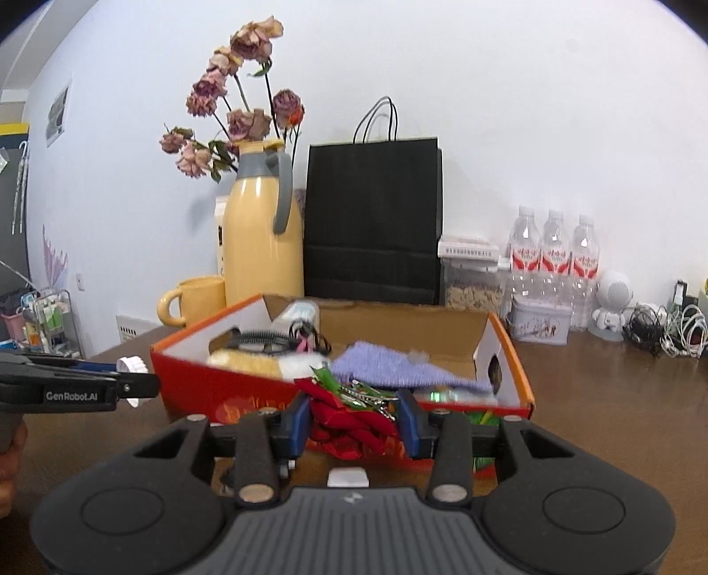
Q: Now find how far the point at (319, 434) is from the point at (279, 195).
(A) 59.9 cm
(B) 26.3 cm
(C) 39.7 cm
A: (C) 39.7 cm
Q: Could you check if the point at (364, 507) is closer to the camera than 3 cm?
(A) No
(B) Yes
A: (A) No
Q: Which is the far one, the point at (110, 220) or the point at (440, 207)?
(A) the point at (440, 207)
(B) the point at (110, 220)
A: (B) the point at (110, 220)
